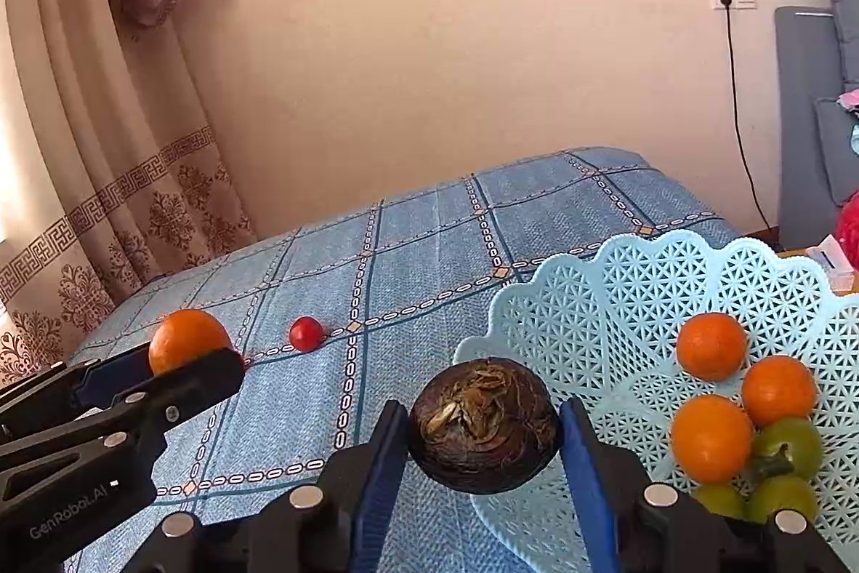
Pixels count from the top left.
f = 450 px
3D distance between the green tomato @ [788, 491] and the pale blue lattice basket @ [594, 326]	6 inches.
